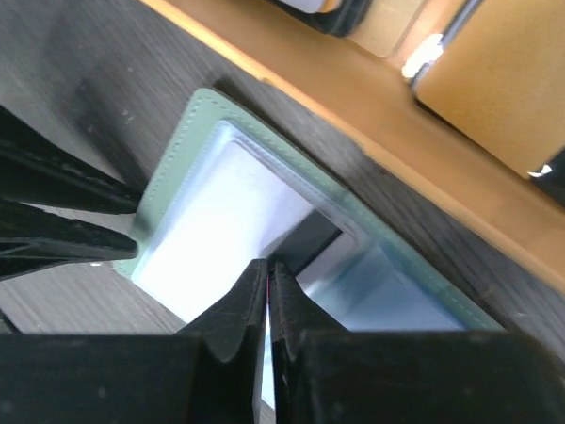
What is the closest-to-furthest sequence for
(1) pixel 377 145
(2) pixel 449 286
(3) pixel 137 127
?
(1) pixel 377 145 → (2) pixel 449 286 → (3) pixel 137 127

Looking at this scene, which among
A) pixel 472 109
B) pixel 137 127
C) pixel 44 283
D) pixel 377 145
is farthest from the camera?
pixel 44 283

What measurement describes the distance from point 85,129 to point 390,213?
0.417ft

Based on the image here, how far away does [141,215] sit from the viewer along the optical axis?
0.535 feet

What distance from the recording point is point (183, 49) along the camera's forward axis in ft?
0.445

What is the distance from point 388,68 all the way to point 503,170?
38 millimetres

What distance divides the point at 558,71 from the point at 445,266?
0.062m

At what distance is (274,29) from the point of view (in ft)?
0.315

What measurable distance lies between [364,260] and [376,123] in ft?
0.200

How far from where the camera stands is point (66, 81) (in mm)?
162

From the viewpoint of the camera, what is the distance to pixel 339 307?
146mm

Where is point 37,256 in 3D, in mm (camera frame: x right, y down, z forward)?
(-90, 16, 146)

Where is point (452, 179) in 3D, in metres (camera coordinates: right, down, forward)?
(0.035, -0.007, 0.083)

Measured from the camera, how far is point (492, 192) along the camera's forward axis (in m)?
0.089

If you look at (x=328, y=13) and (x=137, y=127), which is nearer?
(x=328, y=13)

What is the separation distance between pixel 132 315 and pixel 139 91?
4.54 inches

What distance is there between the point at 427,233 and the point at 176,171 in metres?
0.089

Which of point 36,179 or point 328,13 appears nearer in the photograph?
point 328,13

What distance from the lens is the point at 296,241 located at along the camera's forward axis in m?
0.142

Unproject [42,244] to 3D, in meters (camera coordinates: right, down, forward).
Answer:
(-0.079, 0.011, 0.132)

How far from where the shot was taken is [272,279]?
0.129m

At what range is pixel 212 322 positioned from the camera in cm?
8.7

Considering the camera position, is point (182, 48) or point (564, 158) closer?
point (564, 158)
